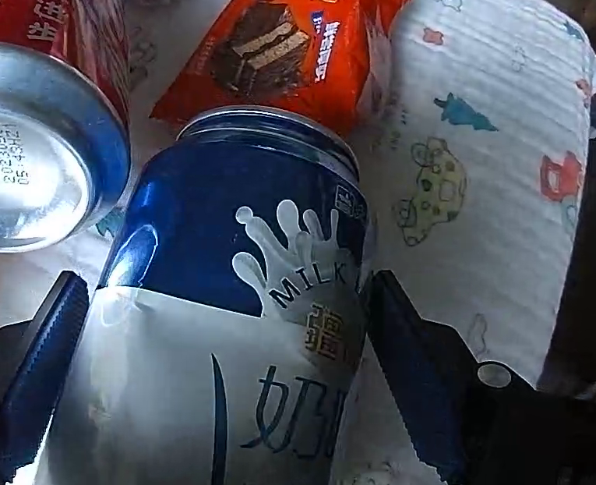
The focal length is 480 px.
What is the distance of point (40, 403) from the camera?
0.078 metres

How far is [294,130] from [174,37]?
0.123 metres

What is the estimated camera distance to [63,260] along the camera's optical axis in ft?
0.483

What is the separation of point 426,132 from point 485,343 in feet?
0.296

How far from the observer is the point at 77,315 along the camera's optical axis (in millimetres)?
98

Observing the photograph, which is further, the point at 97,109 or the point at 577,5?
the point at 577,5

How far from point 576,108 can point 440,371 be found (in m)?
0.205

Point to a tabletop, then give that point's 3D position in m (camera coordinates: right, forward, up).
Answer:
[496,88], at (0.100, 0.215, 0.071)

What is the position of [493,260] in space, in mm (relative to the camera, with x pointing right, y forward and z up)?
(75, 175, -9)

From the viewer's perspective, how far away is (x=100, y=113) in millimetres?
86

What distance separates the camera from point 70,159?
0.085 meters

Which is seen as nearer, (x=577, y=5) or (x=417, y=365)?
(x=417, y=365)

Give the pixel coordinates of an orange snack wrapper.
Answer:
(286, 49)

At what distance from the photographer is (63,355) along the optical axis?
8.9cm

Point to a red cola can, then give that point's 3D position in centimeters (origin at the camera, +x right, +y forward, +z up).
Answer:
(21, 88), at (-4.8, 7.1, 2.6)

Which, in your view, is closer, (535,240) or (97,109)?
(97,109)

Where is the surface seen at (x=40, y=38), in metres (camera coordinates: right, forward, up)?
(-0.048, 0.075, 0.037)

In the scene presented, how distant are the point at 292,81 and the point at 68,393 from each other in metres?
0.134

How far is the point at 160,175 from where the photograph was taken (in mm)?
99

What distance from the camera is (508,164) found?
0.196m
